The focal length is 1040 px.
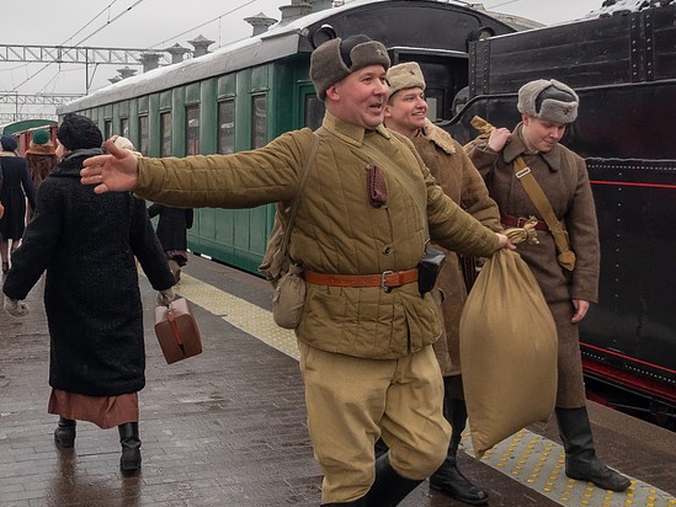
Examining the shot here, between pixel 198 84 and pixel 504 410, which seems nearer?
pixel 504 410

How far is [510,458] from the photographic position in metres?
5.23

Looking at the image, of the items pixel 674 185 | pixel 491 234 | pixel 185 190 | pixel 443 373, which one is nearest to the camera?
pixel 185 190

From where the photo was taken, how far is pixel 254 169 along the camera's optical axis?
10.3 ft

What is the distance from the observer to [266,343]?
8.05 metres

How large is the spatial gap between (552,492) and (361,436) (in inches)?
69.5

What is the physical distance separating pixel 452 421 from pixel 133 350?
1580 mm

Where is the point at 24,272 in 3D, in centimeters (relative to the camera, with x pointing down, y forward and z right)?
(9, 486, -150)

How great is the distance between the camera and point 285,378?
6.96 meters

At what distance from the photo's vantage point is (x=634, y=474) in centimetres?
506

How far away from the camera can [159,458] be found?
5.13 metres

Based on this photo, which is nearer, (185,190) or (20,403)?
(185,190)

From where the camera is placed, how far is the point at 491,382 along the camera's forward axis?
4.35m

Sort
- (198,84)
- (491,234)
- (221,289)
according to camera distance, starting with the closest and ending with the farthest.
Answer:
(491,234) < (221,289) < (198,84)

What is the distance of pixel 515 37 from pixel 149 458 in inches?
147

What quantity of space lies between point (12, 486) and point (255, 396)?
6.72 ft

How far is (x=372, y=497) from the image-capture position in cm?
356

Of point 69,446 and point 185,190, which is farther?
point 69,446

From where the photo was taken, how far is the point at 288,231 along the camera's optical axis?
3355 millimetres

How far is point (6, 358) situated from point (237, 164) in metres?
4.99

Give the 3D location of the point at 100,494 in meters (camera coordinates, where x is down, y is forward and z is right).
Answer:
(1.08, 4.57, -1.07)

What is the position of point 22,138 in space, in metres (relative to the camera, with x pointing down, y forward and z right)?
(-2.96, 26.19, -8.05)

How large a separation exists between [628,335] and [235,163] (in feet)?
12.1
